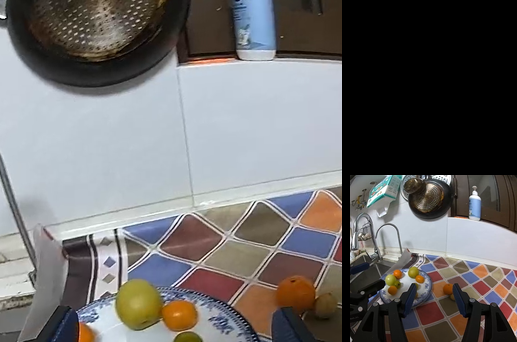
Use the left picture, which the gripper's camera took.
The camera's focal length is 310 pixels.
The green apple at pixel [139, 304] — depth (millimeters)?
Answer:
281 mm
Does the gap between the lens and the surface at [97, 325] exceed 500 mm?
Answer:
no
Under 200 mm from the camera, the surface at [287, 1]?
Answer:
no
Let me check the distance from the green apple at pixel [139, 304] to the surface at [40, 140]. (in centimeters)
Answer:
25.6 cm
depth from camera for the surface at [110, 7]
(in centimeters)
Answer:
32.8 cm
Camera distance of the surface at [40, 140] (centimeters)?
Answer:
40.1 cm
